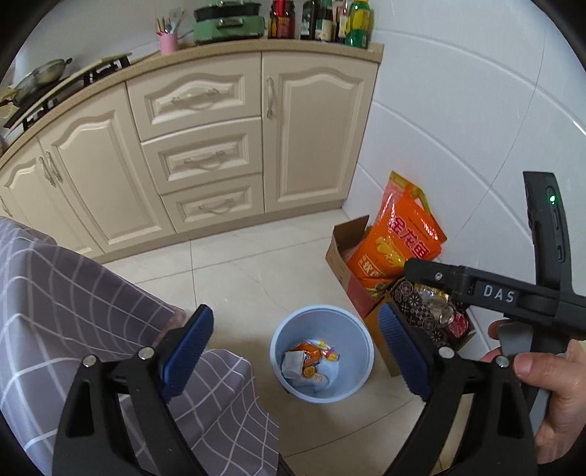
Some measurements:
- The spot at [349, 164] is less than 200 centimeters from camera, true? True or false?
- true
- Work out how far the spot at [341, 229] is from the spot at [358, 98]. Round it.
- ~50 centimeters
- Depth reading at the spot at [309, 345]? Round it.
- ~69 centimeters
